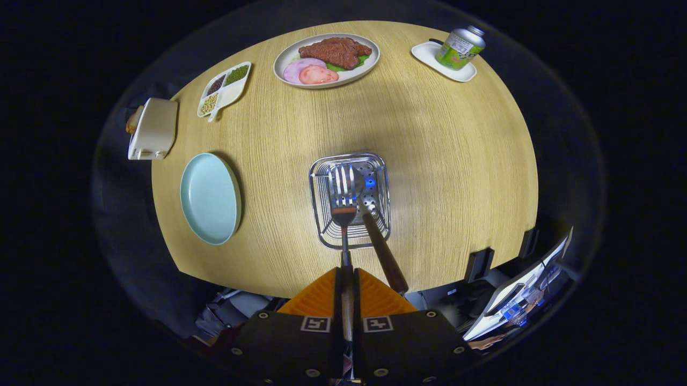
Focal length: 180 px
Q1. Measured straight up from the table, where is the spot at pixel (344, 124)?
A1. approximately 0.0 in

